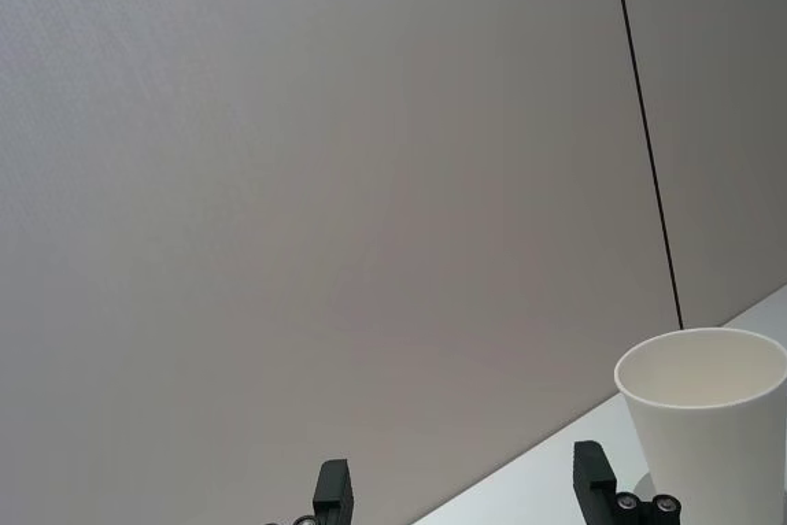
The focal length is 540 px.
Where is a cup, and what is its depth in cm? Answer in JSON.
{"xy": [702, 389], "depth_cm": 33.7}
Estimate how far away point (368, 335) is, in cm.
38.1
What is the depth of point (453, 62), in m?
0.39
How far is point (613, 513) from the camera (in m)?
0.15
